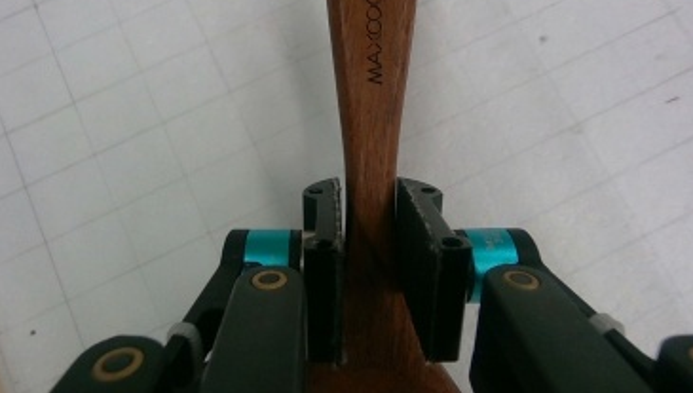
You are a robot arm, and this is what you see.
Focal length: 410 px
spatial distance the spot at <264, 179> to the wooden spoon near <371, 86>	5.2 cm
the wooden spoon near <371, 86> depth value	9.1 cm
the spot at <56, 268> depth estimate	12.3 cm
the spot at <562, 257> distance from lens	12.7 cm
